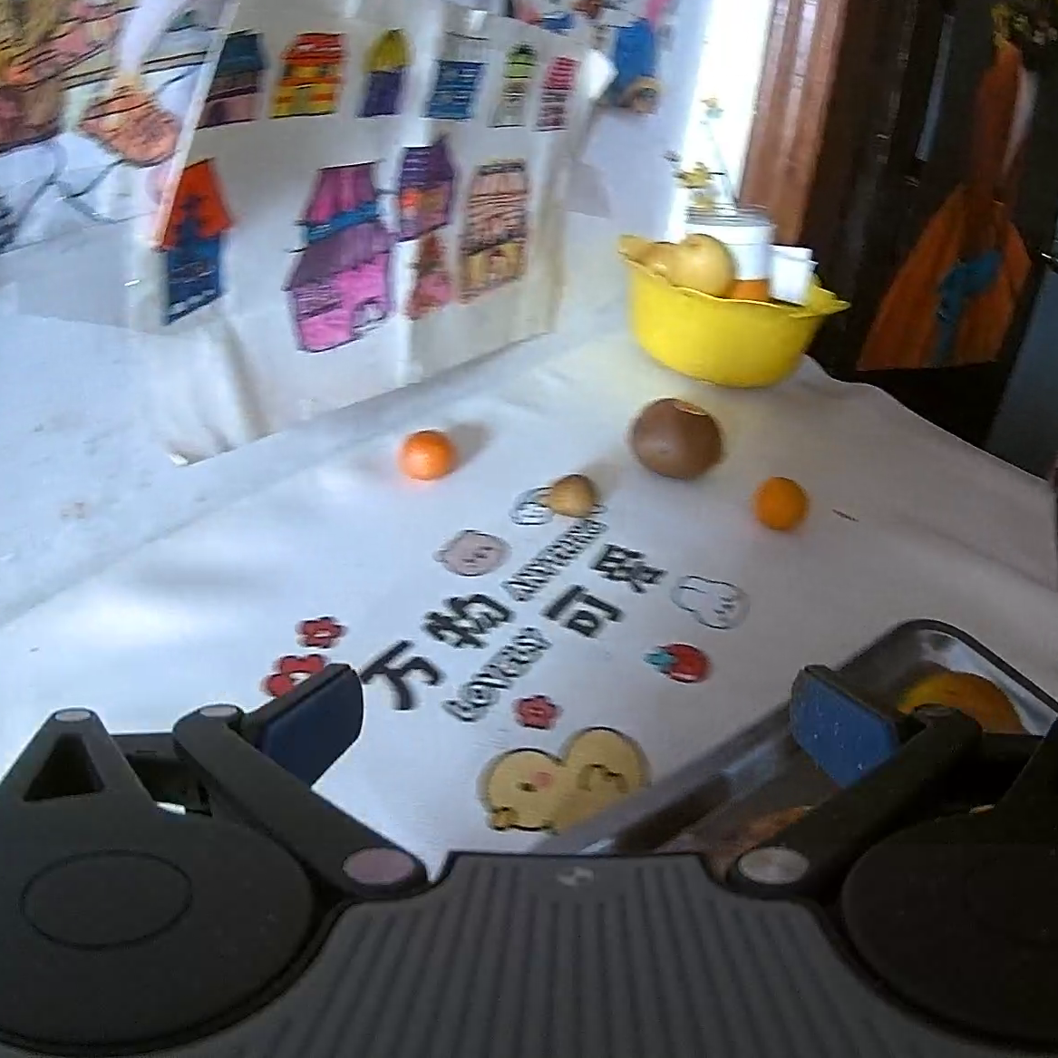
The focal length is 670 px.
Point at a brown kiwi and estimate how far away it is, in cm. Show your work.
Pixel: (675, 438)
Opposite edges: (630, 424), (723, 455)
Apparent span = √((723 - 630)² + (455 - 424)²) = 98 px
True span ≈ 6.7 cm
Distance from the camera = focal length · true span / apparent span = 670 · 6.7 / 98 = 45.8 cm
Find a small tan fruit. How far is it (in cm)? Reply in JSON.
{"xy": [573, 494], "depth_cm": 39.9}
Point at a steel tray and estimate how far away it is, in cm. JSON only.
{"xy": [925, 651], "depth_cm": 33.6}
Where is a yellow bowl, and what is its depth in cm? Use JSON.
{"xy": [725, 325], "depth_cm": 53.6}
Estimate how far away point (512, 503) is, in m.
0.411
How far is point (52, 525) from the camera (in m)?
0.265
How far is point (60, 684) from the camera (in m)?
0.231
